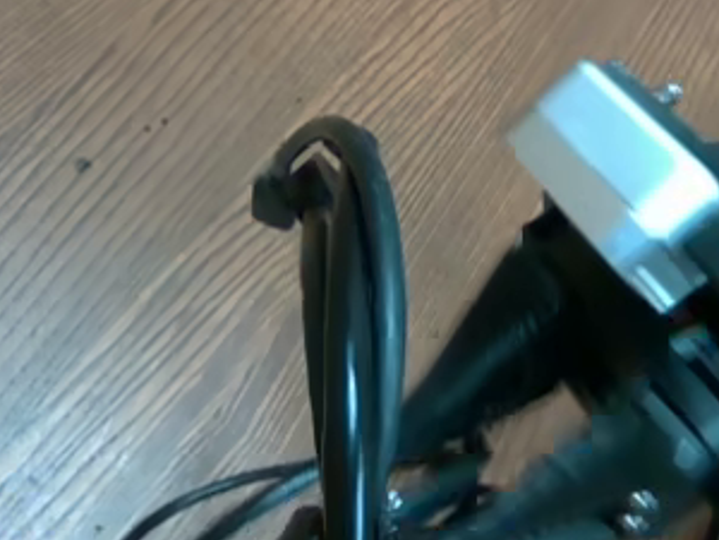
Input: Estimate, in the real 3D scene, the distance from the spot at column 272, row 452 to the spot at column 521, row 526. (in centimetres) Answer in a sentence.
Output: Going straight from the spot at column 272, row 452 to the spot at column 521, row 526 covers 24.9 centimetres.
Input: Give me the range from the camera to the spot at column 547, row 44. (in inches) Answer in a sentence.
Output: The camera sees the spot at column 547, row 44 at a depth of 24.5 inches.
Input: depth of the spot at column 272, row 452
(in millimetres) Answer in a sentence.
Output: The spot at column 272, row 452 sits 424 millimetres from the camera.
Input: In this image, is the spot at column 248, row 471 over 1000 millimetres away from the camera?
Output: nope
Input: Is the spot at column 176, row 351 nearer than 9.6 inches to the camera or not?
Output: nope
